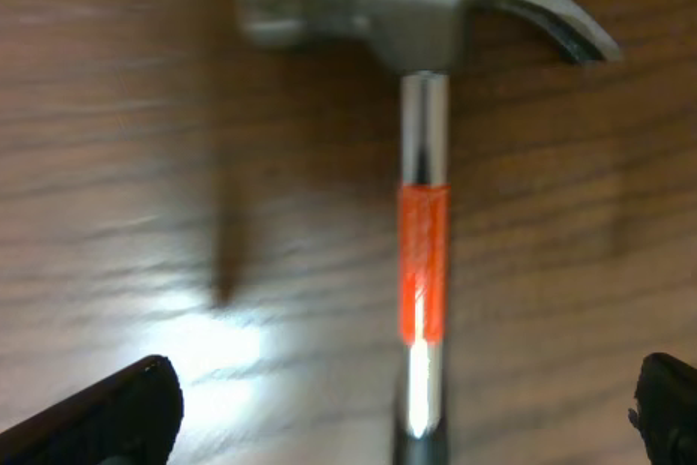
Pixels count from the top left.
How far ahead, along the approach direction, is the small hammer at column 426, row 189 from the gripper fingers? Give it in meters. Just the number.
0.020
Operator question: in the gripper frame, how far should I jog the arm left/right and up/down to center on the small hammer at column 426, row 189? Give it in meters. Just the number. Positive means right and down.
(0.006, -0.035)
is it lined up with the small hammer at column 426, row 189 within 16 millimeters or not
No.
